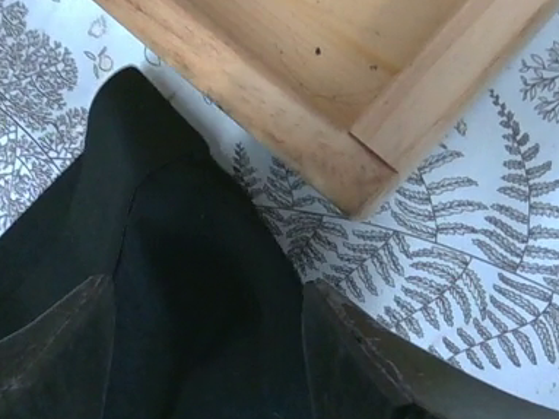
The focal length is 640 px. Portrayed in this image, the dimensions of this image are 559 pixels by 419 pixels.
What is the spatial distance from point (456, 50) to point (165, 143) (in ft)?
0.29

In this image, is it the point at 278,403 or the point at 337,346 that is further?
the point at 278,403

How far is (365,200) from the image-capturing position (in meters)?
0.15

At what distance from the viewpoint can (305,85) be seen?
0.675ft

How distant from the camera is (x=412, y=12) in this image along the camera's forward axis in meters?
0.20

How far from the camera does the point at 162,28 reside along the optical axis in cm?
16.5

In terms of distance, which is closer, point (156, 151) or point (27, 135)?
point (156, 151)

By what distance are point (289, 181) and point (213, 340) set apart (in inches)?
2.27

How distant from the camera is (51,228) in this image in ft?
0.73

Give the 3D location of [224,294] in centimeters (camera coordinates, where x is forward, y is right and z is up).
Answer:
(19.5, -1.8, -2.6)

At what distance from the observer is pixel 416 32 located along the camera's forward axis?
0.658 ft

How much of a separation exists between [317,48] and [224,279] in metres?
0.08

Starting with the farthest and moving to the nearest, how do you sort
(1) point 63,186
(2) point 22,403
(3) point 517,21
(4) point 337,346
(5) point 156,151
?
(1) point 63,186, (5) point 156,151, (3) point 517,21, (4) point 337,346, (2) point 22,403

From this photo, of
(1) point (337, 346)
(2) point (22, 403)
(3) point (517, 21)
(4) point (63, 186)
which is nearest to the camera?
(2) point (22, 403)

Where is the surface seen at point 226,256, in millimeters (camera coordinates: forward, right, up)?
(193, -17, -14)

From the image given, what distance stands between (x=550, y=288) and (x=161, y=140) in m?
0.13

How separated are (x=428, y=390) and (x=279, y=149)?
0.09 meters

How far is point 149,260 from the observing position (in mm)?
193

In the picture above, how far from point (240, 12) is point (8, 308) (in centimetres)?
13.4

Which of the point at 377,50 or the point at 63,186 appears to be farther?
the point at 63,186

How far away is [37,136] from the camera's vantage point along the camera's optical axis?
22.9 cm

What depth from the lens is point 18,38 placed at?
0.760 ft

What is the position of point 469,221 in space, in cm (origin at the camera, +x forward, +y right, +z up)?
(20.2, 5.8, -0.4)
